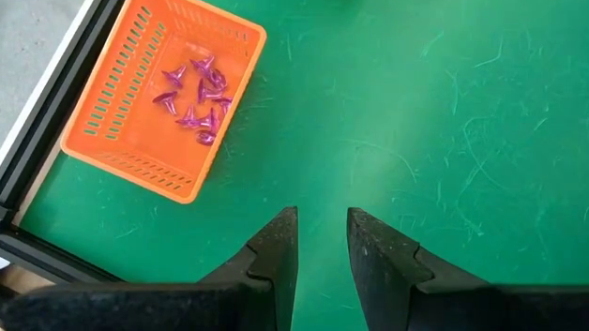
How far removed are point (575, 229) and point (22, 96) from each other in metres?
1.524

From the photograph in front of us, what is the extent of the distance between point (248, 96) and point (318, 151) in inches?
3.43

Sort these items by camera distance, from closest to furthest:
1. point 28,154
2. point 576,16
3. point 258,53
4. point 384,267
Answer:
point 384,267, point 258,53, point 28,154, point 576,16

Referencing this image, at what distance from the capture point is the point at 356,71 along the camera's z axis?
0.300 meters

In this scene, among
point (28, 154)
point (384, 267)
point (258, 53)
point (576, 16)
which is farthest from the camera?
point (576, 16)

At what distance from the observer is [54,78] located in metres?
0.280

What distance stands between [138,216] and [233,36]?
0.189m

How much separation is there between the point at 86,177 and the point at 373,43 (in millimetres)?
309

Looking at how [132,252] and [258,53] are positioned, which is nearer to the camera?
[258,53]

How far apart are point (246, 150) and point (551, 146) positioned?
1.010ft

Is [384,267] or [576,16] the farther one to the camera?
[576,16]

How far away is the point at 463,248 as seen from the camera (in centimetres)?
29.8

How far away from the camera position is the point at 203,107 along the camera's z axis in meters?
0.290

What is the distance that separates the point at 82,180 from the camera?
29.1 cm

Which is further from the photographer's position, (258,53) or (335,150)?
(335,150)

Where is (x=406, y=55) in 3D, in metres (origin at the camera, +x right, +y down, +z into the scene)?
(0.112, -0.110, 0.302)

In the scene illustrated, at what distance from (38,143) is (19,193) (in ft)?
0.168

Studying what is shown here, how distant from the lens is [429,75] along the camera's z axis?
302 mm

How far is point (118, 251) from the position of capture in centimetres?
28.9

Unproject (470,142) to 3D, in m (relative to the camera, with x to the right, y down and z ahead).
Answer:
(0.176, -0.023, 0.301)

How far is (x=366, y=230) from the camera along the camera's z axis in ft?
0.279

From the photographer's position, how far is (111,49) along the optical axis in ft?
0.787

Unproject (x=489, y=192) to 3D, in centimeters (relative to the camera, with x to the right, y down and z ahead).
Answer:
(19.5, 2.7, 30.0)
